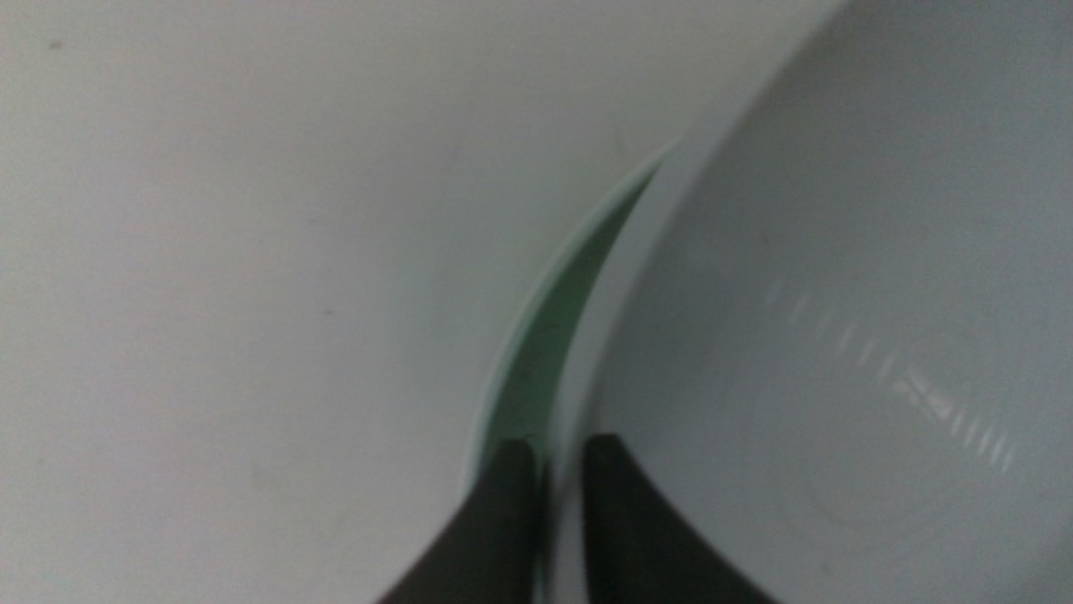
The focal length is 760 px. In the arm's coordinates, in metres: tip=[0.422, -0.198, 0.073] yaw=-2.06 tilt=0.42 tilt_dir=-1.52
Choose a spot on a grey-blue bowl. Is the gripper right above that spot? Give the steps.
Grey-blue bowl: at (839, 336)
Going straight down, the gripper lands at: (471, 414)
Error right in the image: about 0.074 m
Error up in the image: about 0.014 m
Image right, in the arm's axes = (cos(yaw), sin(yaw)) = (cos(-2.06), sin(-2.06)) = (-0.470, -0.883)
Image up, in the arm's axes = (-sin(yaw), cos(yaw)) = (0.883, -0.470)
Move = error right * image right + error up * image up = 0.074 * (-0.470, -0.883) + 0.014 * (0.883, -0.470) = (-0.022, -0.072) m
New position = tip + move = (0.422, -0.198) + (-0.022, -0.072) = (0.400, -0.270) m
Length of the move = sqrt((-0.022)^2 + (-0.072)^2) = 0.075 m
Lined up (within 0.02 m)? 0.075 >= 0.02, so no
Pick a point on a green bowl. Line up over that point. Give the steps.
Green bowl: at (545, 328)
Going straight down, the gripper lands at: (471, 414)
Error right in the image: about 0.017 m
Error up in the image: about 0.018 m
Image right, in the arm's axes = (cos(yaw), sin(yaw)) = (cos(-2.06), sin(-2.06)) = (-0.470, -0.883)
Image up, in the arm's axes = (-sin(yaw), cos(yaw)) = (0.883, -0.470)
Move = error right * image right + error up * image up = 0.017 * (-0.470, -0.883) + 0.018 * (0.883, -0.470) = (0.008, -0.023) m
New position = tip + move = (0.422, -0.198) + (0.008, -0.023) = (0.430, -0.221) m
Length of the move = sqrt(0.008^2 + (-0.023)^2) = 0.024 m
Lined up before the move (within 0.02 m)? 0.024 >= 0.02, so no
